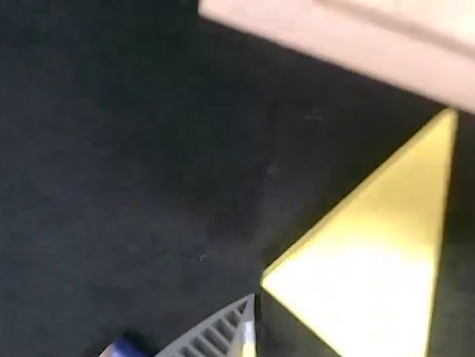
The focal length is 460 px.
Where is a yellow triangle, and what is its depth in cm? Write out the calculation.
Pixel: (378, 271)
Edge pixels: (293, 245), (437, 264)
Apparent size = sqrt((437 - 293)**2 + (264 - 245)**2) = 145 px
Real size ~ 4.0 cm
Depth = focal length * real size / apparent size = 460 * 4.0 / 145 = 12.7 cm
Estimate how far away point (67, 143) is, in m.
0.130
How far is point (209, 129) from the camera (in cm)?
12.4
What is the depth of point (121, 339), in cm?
15.3
